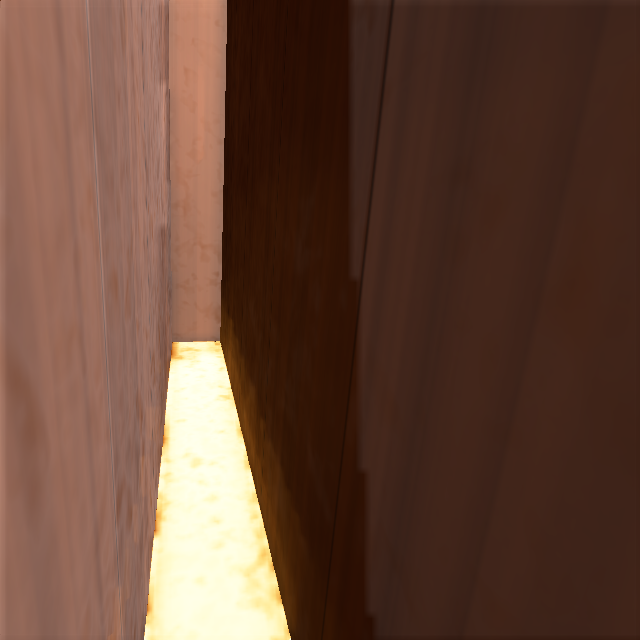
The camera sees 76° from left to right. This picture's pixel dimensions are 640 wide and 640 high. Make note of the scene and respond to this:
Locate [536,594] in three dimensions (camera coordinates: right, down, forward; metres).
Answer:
(0.070, 0.089, 0.132)

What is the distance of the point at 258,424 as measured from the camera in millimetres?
641

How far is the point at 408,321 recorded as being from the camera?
20.8cm

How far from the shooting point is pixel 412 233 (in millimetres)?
204

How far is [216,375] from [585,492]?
1.045m

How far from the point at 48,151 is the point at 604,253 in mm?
171

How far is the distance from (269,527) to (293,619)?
135 millimetres

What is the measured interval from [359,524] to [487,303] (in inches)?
7.25

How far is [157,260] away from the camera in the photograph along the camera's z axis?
2.104ft

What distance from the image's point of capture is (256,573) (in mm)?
519

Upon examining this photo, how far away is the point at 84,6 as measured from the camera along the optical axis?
0.594 ft

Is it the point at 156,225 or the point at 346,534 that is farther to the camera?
the point at 156,225

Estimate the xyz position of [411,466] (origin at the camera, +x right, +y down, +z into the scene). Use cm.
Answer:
(4.6, 7.4, 20.6)

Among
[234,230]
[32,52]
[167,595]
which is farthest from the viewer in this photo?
[234,230]

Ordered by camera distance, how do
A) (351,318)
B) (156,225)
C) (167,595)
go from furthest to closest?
(156,225) > (167,595) > (351,318)

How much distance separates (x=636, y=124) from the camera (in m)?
0.103

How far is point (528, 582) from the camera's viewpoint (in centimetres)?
13.5

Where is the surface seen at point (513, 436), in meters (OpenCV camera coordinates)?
(0.067, 0.040, 0.141)

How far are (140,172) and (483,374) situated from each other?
0.382 metres

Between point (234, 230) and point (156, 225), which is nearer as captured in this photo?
point (156, 225)

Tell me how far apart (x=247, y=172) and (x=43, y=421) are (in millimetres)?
694

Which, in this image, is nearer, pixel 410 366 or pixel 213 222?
pixel 410 366

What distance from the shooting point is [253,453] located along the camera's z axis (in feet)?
2.262
